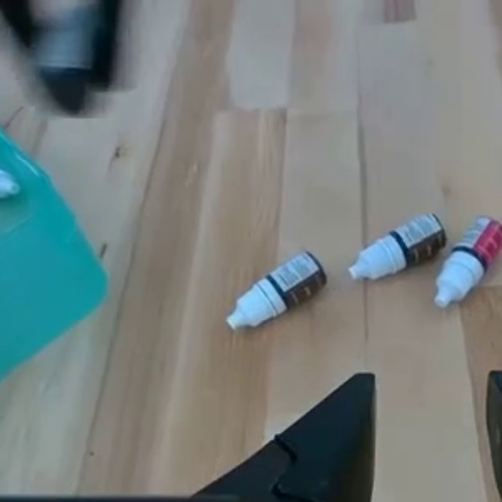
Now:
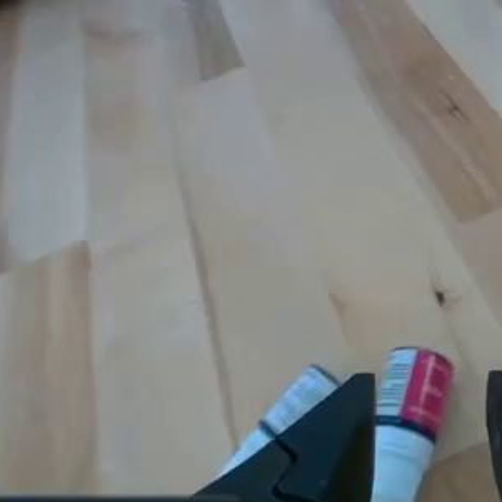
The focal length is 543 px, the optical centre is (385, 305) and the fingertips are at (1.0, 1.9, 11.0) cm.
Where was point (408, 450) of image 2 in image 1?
[471, 265]
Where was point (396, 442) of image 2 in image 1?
[464, 258]
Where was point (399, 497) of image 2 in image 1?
[459, 288]
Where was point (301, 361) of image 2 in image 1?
[417, 212]
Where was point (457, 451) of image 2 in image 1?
[494, 285]
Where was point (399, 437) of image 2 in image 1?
[467, 257]
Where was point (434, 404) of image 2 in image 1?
[492, 250]
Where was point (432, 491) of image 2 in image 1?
[474, 298]
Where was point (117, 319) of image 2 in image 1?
[302, 160]
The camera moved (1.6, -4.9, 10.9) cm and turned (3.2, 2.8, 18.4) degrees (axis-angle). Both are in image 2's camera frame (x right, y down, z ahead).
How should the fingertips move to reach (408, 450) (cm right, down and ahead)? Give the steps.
Match in image 1: (471, 265)
Lens distortion: small
Without the rotation = (471, 265) rotated by (-3.2, -2.8, -18.4) degrees = (432, 274)
Disparity in y = 274 − 450 = -176 px
Pixels from centre = 274 − 305 = -31 px
Depth = (focal length × move down − pixels from centre × move ahead) / disparity = (543 × (-4.9) − (-31) × 10.9) / (-176) = (-2660.7 − (-337.9)) / (-176) = -2322.8 / (-176) = 13.2 cm
Right of the camera = (x − centre x) × depth / focal length = (408 − 385) × 13.2 / 543 = 0.6 cm
Down from the camera = (y − centre y) × depth / focal length = (450 − 305) × 13.2 / 543 = 3.5 cm
Offset = (right, down, depth) − fingertips = (0.6, 3.5, 13.2) − (1.0, 1.9, 11.0) = (-0.4, 1.6, 2.2) cm
Would closing now pinch that exact spot? no
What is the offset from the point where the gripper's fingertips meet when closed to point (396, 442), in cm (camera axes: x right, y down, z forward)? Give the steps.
Match in image 1: (464, 258)
Lens distortion: small
Without the rotation = (464, 258) rotated by (-3.2, -2.8, -18.4) degrees = (423, 270)
Disparity in y = 270 − 442 = -172 px
Pixels from centre = 270 − 305 = -35 px
Depth = (focal length × move down − pixels from centre × move ahead) / disparity = (543 × (-4.9) − (-35) × 10.9) / (-172) = (-2660.7 − (-381.5)) / (-172) = -2279.2 / (-172) = 13.3 cm
Right of the camera = (x − centre x) × depth / focal length = (396 − 385) × 13.3 / 543 = 0.3 cm
Down from the camera = (y − centre y) × depth / focal length = (442 − 305) × 13.3 / 543 = 3.4 cm
Offset = (right, down, depth) − fingertips = (0.3, 3.4, 13.3) − (1.0, 1.9, 11.0) = (-0.7, 1.5, 2.3) cm
Would closing now pinch that exact spot? no
